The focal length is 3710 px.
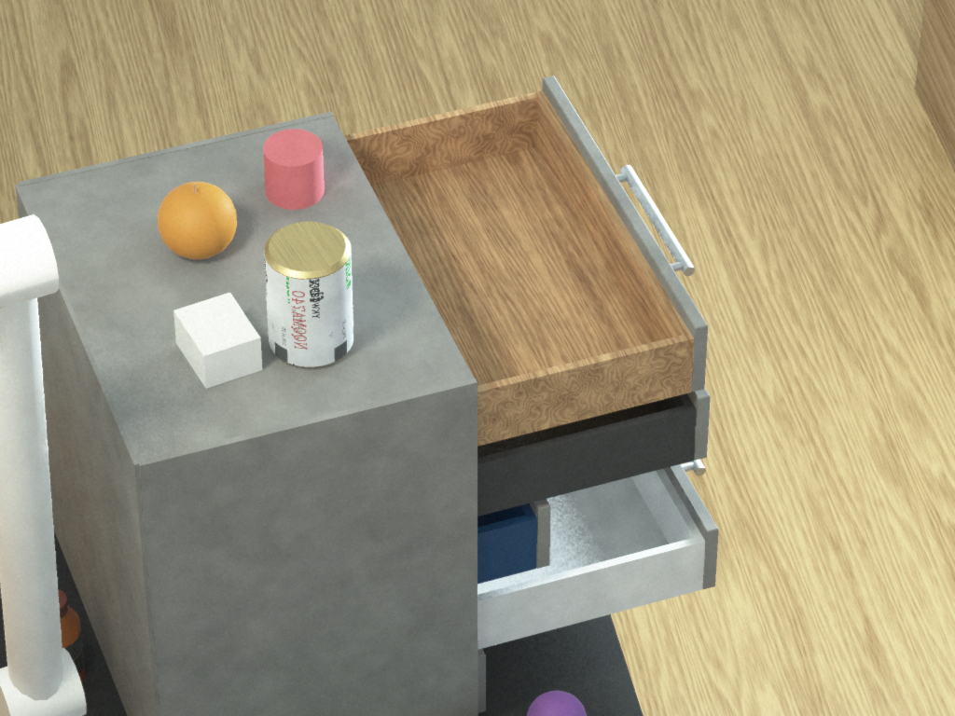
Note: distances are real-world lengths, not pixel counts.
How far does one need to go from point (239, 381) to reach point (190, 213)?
17.2 cm

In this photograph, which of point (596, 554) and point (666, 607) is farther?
point (666, 607)

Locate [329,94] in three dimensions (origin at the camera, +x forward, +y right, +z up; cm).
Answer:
(527.5, -21.0, 37.4)

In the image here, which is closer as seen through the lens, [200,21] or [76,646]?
[76,646]

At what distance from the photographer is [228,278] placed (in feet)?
10.818

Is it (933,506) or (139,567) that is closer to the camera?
(139,567)

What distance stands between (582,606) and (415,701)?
178mm

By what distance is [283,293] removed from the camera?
124.19 inches

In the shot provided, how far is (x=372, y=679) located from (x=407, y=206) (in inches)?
17.71

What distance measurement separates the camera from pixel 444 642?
3.398 m

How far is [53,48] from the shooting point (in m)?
5.354

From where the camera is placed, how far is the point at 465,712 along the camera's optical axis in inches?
136.72

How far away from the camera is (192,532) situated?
3192mm

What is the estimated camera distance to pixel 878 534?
4622 millimetres

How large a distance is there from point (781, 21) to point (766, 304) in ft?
2.043

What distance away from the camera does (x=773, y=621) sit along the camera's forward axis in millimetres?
4512

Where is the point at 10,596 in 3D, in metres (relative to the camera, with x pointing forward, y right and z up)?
(3.187, -0.400, -0.204)
